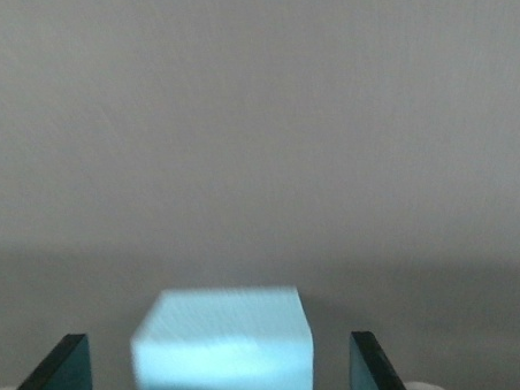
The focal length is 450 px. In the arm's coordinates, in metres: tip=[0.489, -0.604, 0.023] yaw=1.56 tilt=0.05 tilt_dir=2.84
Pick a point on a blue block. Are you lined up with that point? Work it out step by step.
Blue block: at (224, 373)
Going straight down, the gripper lands at: (221, 362)
Offset right in the image ≈ 0.001 m
Offset up in the image ≈ -0.002 m
Image right, in the arm's axes = (cos(yaw), sin(yaw)) = (cos(1.56), sin(1.56)) = (0.011, 1.000)
Image up, in the arm's axes = (-sin(yaw), cos(yaw)) = (-1.000, 0.011)
Move = offset right × image right + offset up × image up = 0.001 × (0.011, 1.000) + (-0.002) × (-1.000, 0.011) = (0.002, 0.001) m
New position = tip + move = (0.489, -0.604) + (0.002, 0.001) = (0.491, -0.603) m
Distance to move = √(0.002² + 0.001²) = 0.002 m
Lined up (within 0.02 m)? 0.002 < 0.02, so yes
